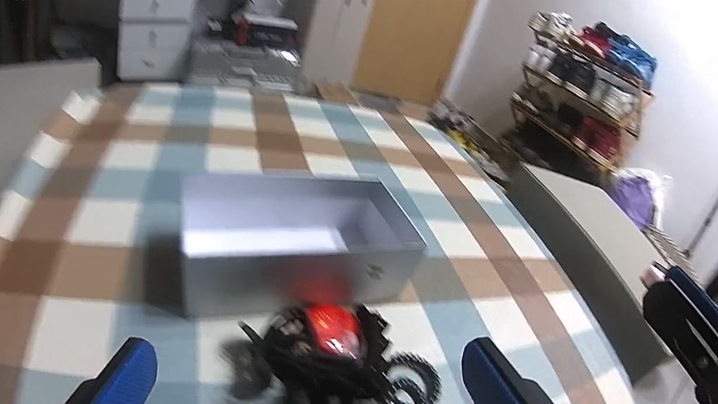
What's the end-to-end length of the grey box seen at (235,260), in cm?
19.8 centimetres
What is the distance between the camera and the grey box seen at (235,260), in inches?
8.4 inches
